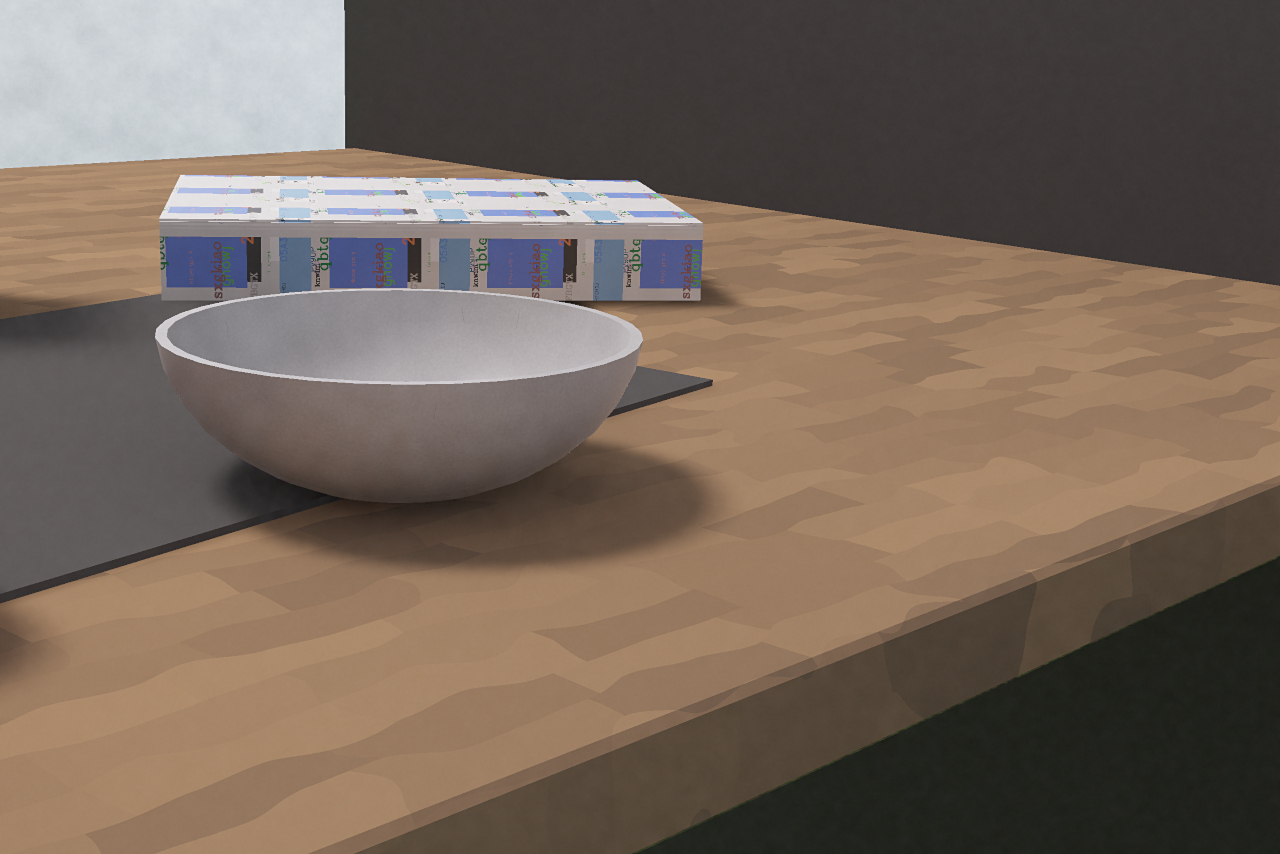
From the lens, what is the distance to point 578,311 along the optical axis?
54.3cm

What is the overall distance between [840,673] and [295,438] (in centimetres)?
14.9

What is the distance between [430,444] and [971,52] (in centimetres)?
64.1

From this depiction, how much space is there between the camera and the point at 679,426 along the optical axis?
0.58 metres

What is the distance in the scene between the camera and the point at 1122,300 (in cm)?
84.6

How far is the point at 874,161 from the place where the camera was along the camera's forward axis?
1.06 metres

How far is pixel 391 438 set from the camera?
446 millimetres

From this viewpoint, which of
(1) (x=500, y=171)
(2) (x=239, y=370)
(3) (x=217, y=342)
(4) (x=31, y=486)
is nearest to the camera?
(2) (x=239, y=370)

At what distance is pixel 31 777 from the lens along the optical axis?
12.67 inches

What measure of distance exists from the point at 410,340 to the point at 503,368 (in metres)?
0.03

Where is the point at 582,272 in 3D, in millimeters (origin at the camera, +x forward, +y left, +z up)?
(783, 25, 67)

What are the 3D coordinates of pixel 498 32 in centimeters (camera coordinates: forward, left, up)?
(126.9, 9.9, 27.6)

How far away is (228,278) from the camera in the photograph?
2.479ft

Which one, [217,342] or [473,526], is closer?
[473,526]

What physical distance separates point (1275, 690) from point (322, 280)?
20.98 inches

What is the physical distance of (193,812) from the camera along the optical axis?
12.24 inches

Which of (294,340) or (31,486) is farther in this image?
(294,340)

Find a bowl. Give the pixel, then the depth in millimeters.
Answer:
(398, 419), 442 millimeters
